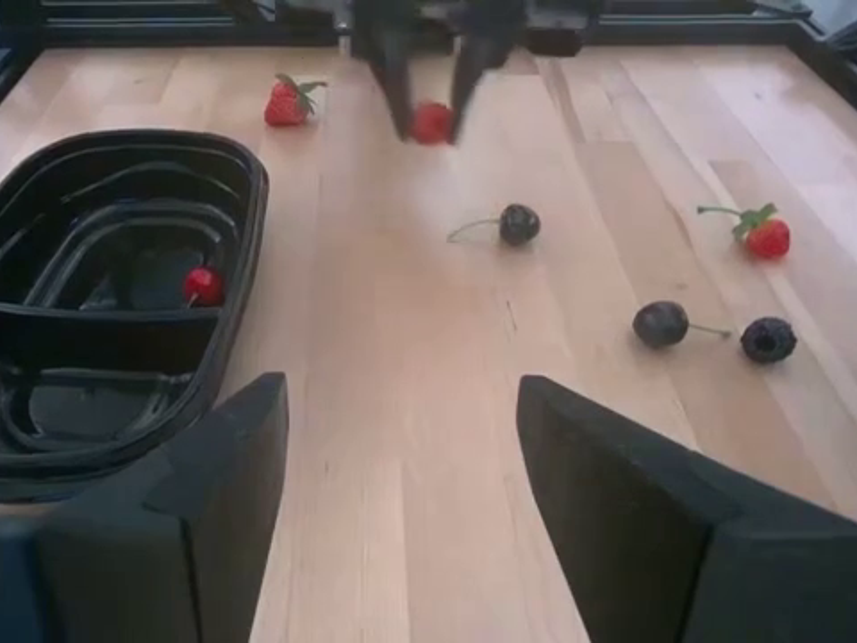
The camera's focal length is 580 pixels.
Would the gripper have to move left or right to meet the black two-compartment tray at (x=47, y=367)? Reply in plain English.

Compared with the jaws, the black two-compartment tray is off to the left.

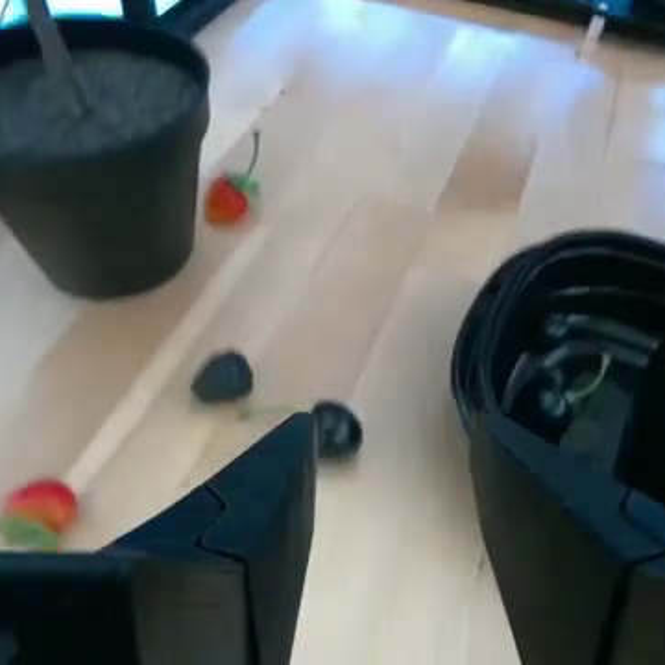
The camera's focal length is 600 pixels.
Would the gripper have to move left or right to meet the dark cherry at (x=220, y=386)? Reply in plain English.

Compared with the jaws, the dark cherry at (x=220, y=386) is off to the left.

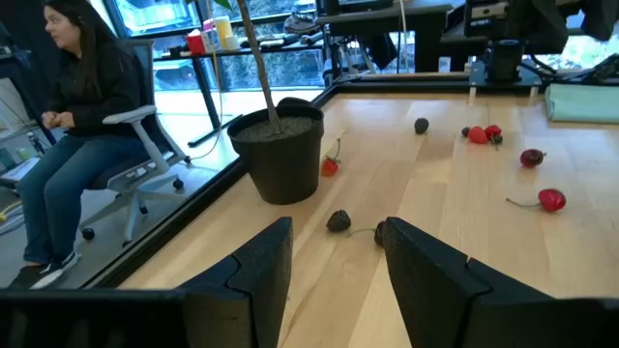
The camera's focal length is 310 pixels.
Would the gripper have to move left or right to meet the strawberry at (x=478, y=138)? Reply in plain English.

Compared with the jaws, the strawberry at (x=478, y=138) is off to the right.

